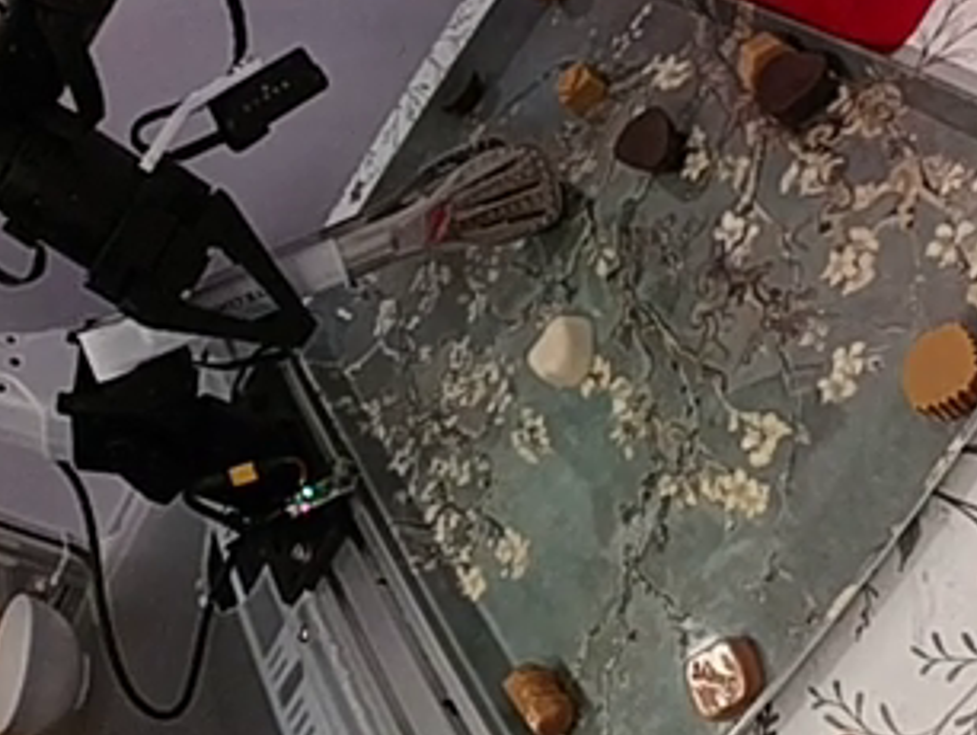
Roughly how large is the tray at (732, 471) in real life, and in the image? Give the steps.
Physical size ≈ 30.8 cm
Opposite edges: (449, 640), (847, 48)
Size in the image = √((847 - 449)² + (640 - 48)²) = 713 px
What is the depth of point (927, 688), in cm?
31.3
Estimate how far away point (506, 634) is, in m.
0.457
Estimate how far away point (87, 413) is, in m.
0.549
